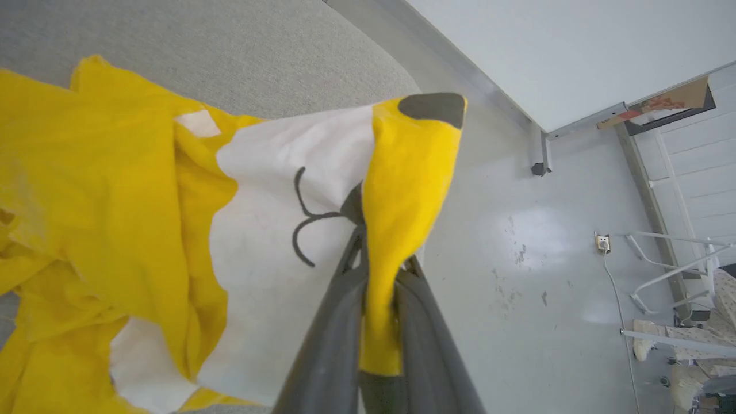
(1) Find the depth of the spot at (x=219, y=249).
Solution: That's 11.8cm.
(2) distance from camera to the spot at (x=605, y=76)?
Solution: Roughly 101.7cm from the viewpoint.
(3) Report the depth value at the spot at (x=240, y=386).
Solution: Its depth is about 11.1cm.
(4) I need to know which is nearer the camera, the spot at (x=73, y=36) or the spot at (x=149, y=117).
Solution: The spot at (x=149, y=117) sits closer.
